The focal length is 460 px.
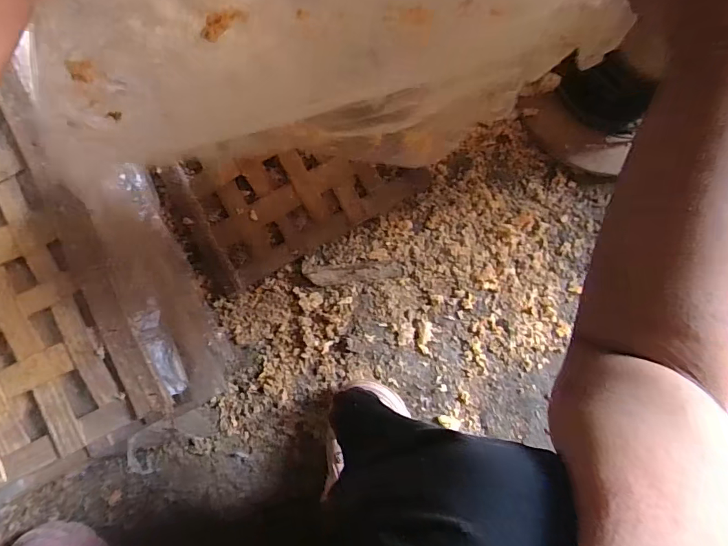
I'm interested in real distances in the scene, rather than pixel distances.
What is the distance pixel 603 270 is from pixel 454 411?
364 millimetres

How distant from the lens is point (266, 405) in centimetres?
63.5

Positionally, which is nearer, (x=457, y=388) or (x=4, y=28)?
(x=4, y=28)

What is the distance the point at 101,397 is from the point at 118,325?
76mm

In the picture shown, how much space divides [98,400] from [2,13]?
1.282 ft

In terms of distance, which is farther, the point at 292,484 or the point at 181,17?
the point at 292,484

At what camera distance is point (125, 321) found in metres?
0.448

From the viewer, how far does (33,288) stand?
1.492ft

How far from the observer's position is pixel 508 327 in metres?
0.645

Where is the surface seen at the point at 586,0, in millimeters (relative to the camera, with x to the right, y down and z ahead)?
(184, -225, 386)

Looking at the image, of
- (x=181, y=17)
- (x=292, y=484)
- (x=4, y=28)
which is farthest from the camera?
(x=292, y=484)

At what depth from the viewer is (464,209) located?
0.660m

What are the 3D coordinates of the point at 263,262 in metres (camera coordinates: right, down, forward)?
(-0.143, -0.015, 0.654)

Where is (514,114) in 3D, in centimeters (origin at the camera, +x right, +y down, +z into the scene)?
(22.1, -23.4, 68.4)

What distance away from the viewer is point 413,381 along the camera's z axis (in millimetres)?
636

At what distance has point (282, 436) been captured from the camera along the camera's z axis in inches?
24.83

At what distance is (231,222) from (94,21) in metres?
0.425

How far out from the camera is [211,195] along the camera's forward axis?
25.42 inches

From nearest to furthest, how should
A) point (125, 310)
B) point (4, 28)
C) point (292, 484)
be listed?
point (4, 28), point (125, 310), point (292, 484)

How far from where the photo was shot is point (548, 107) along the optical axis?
670 mm

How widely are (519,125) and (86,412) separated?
2.167 feet

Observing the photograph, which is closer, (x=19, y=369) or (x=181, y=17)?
(x=181, y=17)

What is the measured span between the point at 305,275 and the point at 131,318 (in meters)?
0.243
